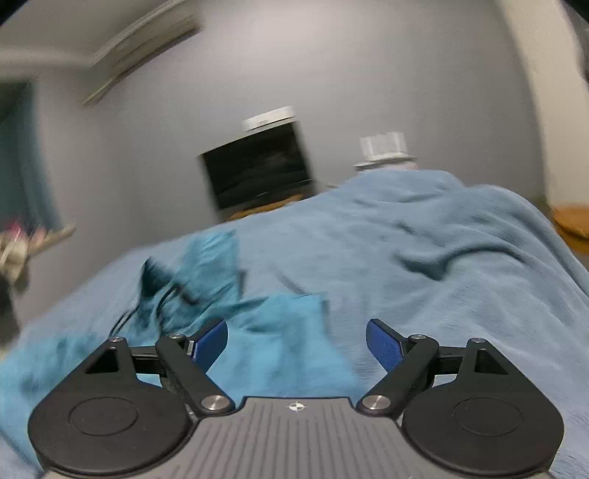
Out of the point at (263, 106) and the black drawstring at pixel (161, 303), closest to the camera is the black drawstring at pixel (161, 303).
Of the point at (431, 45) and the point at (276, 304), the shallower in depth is the point at (276, 304).
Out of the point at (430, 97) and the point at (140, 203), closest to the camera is the point at (430, 97).
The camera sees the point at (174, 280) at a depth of 0.58 m.
